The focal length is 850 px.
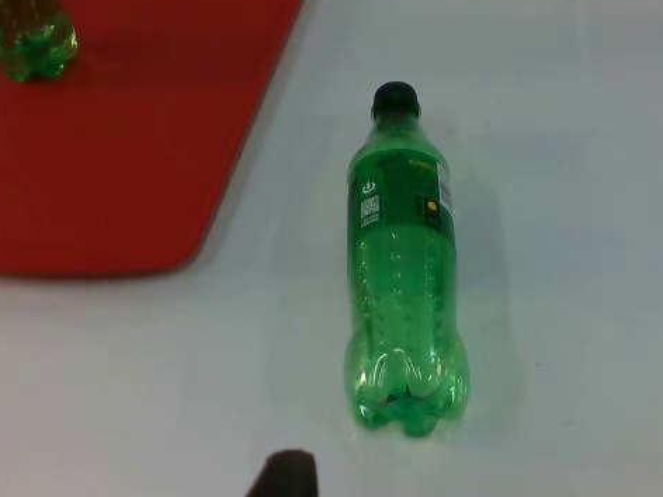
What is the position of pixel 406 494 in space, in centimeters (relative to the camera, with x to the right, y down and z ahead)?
(3.6, 12.0, 41.2)

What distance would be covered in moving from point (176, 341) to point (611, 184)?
0.285 m

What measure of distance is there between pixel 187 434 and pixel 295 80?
0.295 m

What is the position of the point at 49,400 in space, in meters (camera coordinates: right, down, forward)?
(-0.152, 0.083, 0.467)

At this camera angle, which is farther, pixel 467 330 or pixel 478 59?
pixel 478 59

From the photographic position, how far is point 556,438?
42.5 cm

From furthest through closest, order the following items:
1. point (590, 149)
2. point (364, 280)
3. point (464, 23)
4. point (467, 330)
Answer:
1. point (464, 23)
2. point (590, 149)
3. point (467, 330)
4. point (364, 280)

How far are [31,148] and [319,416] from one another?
30.2 cm

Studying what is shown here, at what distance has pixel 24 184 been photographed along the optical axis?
58.1 cm

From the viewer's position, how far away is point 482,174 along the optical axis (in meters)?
0.554

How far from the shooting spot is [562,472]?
0.413 m

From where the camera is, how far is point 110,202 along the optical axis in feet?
1.842

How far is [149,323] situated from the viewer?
1.629ft

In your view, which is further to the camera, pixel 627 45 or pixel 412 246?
pixel 627 45

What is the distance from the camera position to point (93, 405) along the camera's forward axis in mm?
463

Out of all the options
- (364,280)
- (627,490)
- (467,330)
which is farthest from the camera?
(467,330)

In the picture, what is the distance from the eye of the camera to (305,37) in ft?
2.203

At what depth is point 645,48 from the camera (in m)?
0.626

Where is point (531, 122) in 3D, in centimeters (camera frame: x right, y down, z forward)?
(13.6, -8.6, 58.4)

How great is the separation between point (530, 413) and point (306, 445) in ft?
0.379

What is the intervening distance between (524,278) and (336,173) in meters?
0.147

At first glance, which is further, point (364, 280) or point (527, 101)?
point (527, 101)

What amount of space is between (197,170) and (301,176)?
0.070 meters
